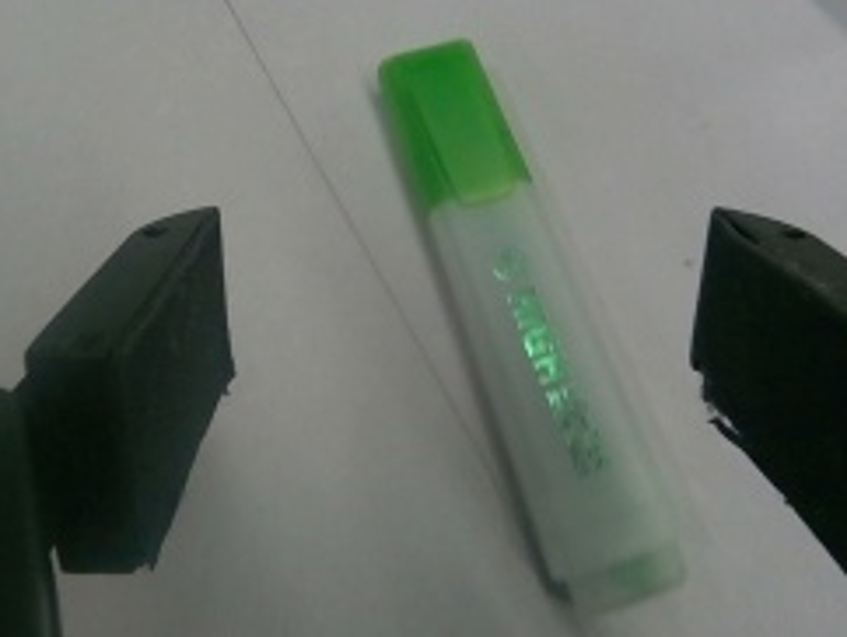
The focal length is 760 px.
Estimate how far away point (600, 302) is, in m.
0.166
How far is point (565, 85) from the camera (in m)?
0.188
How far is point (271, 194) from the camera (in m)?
0.176
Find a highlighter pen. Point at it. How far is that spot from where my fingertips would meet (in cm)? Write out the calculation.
Where the fingertips would meet: pixel (454, 260), depth ≈ 11.2 cm
Highlighter pen: pixel (589, 470), depth ≈ 13.8 cm
Ahead = object depth - fingertip depth = 13.8 - 11.2 = 2.6 cm
Right of the fingertips ≈ 2.7 cm
Down from the fingertips ≈ 4.0 cm
Distance = √(ahead² + right² + down²) = √(2.6² + 2.7² + 4.0²) = 5.5 cm
